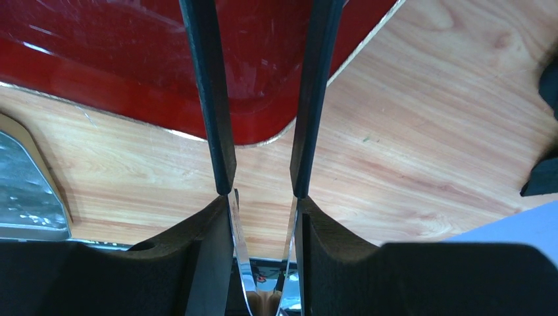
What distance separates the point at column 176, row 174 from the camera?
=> Approximately 8.7 in.
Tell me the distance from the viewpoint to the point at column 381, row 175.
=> Approximately 9.4 in.
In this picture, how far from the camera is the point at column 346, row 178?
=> Approximately 9.5 in.
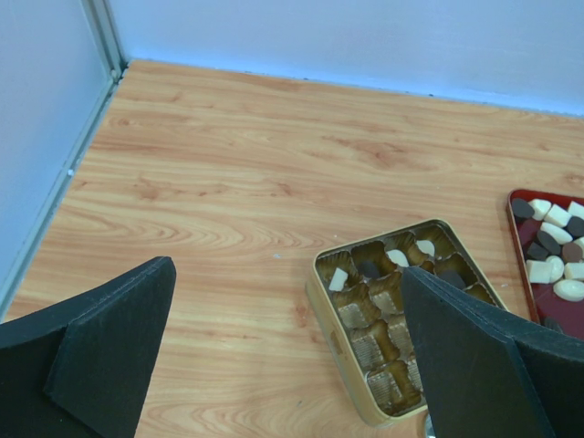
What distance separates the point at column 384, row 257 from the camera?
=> Approximately 18.4 in.
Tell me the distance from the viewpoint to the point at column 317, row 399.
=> Approximately 16.0 in.
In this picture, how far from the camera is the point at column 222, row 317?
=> Approximately 17.5 in.
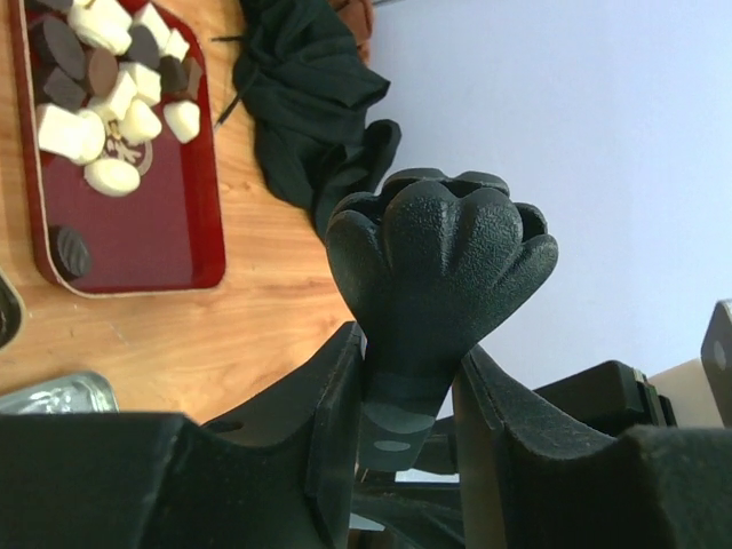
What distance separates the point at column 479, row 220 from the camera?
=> Approximately 3.8 in.
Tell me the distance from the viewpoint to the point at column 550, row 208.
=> Approximately 29.4 in.
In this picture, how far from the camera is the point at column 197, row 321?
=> Approximately 17.6 in.
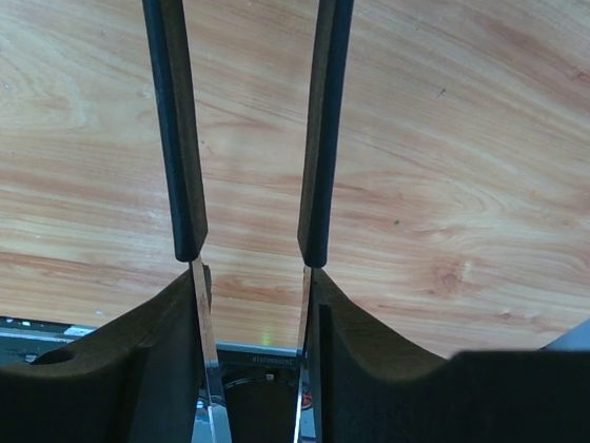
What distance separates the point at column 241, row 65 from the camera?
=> Approximately 6.8 in.
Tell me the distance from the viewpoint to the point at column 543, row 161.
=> Approximately 9.1 in.
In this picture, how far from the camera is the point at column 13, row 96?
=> Approximately 6.6 in.
